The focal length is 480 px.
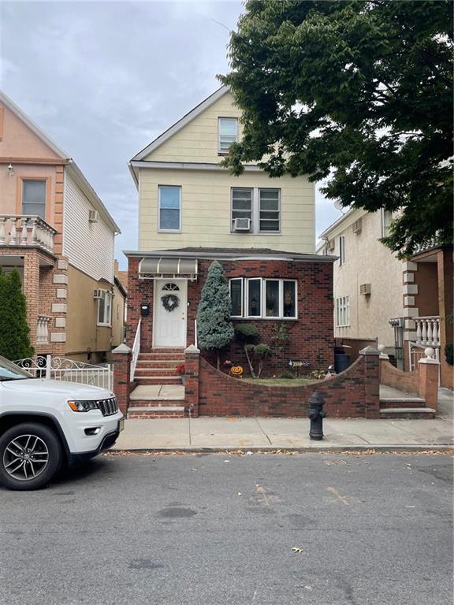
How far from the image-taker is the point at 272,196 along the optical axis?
16.9 metres

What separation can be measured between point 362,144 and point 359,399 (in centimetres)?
541

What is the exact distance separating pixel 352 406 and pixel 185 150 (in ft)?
34.6

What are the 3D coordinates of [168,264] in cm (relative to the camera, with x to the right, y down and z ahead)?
(-175, -114, 1427)

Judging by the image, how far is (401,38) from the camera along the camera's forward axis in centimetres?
849

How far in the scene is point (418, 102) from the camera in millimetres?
8977

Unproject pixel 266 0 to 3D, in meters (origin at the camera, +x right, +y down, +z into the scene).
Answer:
(0.72, -5.49, 8.71)

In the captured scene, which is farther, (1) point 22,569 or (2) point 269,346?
(2) point 269,346

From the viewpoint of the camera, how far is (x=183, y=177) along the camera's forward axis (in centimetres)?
1653

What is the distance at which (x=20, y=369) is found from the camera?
720 cm

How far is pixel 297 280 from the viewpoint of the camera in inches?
590

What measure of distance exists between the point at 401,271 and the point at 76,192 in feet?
39.5

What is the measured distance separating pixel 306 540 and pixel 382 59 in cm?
821

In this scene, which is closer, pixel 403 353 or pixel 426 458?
pixel 426 458

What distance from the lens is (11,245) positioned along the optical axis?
14.2m

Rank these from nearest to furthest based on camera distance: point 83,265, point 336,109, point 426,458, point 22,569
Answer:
point 22,569, point 426,458, point 336,109, point 83,265

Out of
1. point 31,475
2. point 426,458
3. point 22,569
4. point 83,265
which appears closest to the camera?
point 22,569

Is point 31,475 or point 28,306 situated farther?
point 28,306

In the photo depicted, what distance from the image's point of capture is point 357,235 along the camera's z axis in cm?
2172

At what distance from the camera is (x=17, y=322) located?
12.3 m

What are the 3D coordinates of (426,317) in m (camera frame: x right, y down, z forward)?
(6.25, 0.48, 15.02)

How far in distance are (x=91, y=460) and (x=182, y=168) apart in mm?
11449

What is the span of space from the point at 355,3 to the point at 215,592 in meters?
8.78
